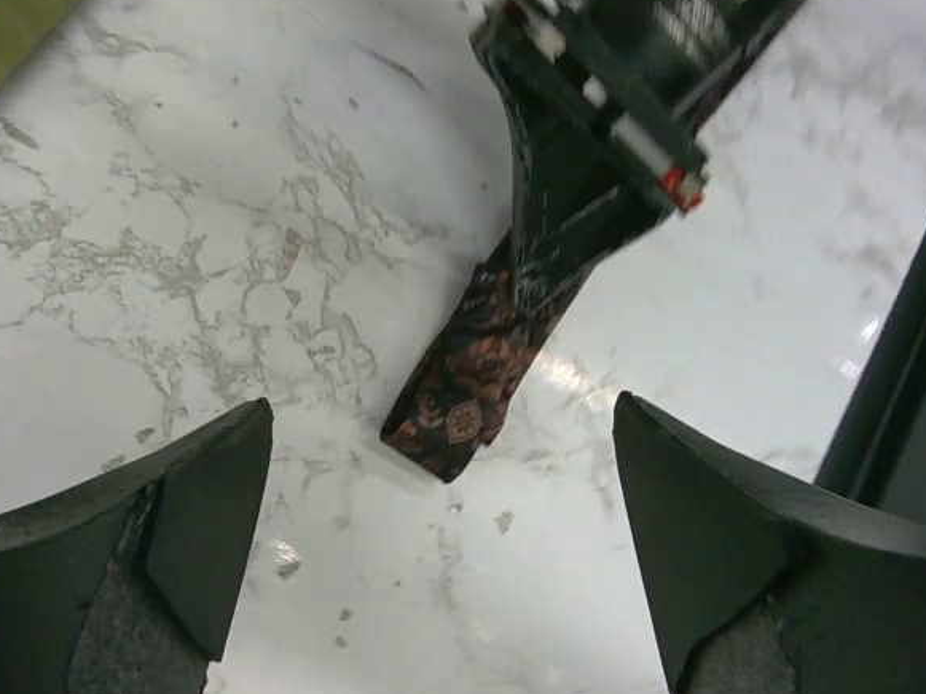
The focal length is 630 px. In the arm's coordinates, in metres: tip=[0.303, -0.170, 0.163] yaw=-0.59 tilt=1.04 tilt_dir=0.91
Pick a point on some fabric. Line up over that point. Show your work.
Fabric: pixel (450, 409)
Spot straight below the gripper: (409, 424)
Offset right in the picture: about 0.019 m
Offset up in the picture: about 0.007 m
Picture right, in the arm's axes = (cos(yaw), sin(yaw)) = (cos(-0.59), sin(-0.59)) = (0.831, -0.556)
Picture up, in the arm's axes = (-sin(yaw), cos(yaw)) = (0.556, 0.831)
Move = offset right * picture right + offset up * picture up = 0.019 * (0.831, -0.556) + 0.007 * (0.556, 0.831) = (0.020, -0.005) m
Goal = tip + move = (0.303, -0.170) + (0.020, -0.005) = (0.323, -0.175) m
Distance to move = sqrt(0.020^2 + (-0.005)^2) = 0.021 m
Lined up before moving (within 0.02 m)? 0.021 >= 0.02, so no
